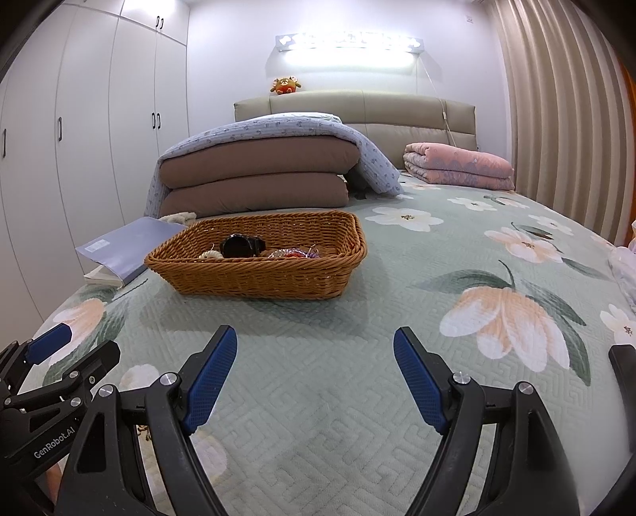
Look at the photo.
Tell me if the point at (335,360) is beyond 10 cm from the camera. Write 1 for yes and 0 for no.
1
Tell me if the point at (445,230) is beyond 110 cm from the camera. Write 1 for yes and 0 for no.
0
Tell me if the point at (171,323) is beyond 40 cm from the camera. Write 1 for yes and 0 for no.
0
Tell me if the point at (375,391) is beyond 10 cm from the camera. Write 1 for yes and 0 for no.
1
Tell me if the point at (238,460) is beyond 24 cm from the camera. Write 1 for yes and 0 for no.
0
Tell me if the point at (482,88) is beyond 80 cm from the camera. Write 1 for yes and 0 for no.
1
